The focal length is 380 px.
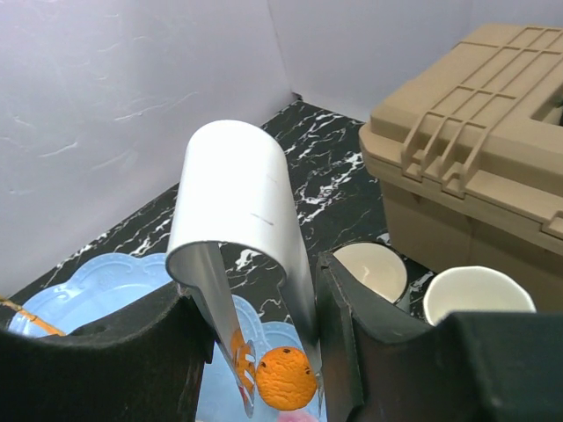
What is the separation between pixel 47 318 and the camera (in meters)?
0.266

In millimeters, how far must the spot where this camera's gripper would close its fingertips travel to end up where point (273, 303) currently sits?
350

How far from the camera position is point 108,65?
61.8 centimetres

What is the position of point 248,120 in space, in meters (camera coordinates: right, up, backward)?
(-0.072, 0.198, -0.844)

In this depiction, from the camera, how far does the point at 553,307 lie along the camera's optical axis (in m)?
0.332

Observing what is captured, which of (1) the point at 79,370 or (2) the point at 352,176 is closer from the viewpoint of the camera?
(1) the point at 79,370

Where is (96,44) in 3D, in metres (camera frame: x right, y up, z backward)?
(-0.287, 0.259, -0.595)

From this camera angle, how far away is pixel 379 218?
1.778 ft

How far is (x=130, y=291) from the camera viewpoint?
27.4 centimetres

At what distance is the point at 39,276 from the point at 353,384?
0.768 meters

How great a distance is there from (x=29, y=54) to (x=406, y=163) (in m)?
0.546

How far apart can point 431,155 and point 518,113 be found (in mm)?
71

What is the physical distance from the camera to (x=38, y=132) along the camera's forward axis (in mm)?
592

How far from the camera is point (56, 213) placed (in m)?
0.657

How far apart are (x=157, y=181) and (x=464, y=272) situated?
602 millimetres

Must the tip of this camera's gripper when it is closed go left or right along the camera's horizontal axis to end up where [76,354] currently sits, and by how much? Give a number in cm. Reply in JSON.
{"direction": "left", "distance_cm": 1.8}

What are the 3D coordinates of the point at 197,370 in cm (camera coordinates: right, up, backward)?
(-2.2, -4.1, -9.8)

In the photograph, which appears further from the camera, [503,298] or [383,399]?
[503,298]

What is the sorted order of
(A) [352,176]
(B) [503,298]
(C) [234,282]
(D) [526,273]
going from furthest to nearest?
(A) [352,176] → (C) [234,282] → (D) [526,273] → (B) [503,298]

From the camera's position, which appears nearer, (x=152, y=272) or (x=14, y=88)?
(x=152, y=272)

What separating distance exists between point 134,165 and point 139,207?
0.287ft

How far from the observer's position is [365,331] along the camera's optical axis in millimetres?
69

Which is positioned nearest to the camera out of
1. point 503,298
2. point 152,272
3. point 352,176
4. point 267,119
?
point 152,272

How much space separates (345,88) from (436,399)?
0.758 meters

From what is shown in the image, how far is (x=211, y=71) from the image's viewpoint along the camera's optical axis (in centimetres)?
73.8

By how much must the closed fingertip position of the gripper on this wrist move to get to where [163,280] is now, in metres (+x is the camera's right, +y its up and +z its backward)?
(-0.077, -0.029, -0.115)

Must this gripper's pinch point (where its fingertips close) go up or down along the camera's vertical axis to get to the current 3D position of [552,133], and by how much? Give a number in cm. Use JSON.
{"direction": "up", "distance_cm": 7.5}
